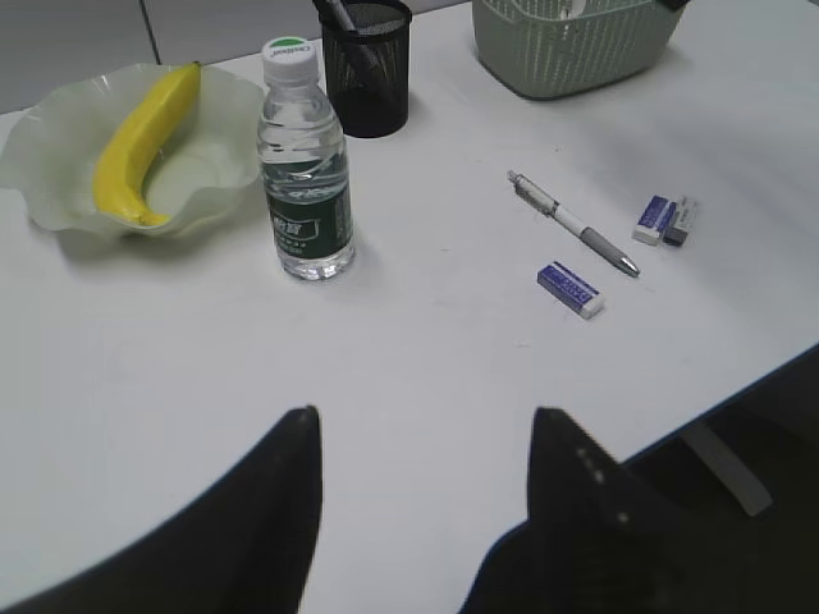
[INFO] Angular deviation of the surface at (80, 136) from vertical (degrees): 29°
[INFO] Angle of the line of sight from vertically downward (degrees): 39°
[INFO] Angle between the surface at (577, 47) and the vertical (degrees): 5°
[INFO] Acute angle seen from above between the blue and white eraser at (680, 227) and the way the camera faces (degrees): 27°
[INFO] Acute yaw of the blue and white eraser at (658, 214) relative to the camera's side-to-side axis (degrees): 57°
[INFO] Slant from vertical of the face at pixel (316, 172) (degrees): 11°
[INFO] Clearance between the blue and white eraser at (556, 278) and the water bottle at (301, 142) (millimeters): 139 millimeters
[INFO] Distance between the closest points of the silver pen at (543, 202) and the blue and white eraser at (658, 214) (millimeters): 25 millimeters
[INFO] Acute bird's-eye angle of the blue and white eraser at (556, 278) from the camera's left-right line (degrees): 52°
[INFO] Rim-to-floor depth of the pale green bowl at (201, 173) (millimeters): 52 millimeters
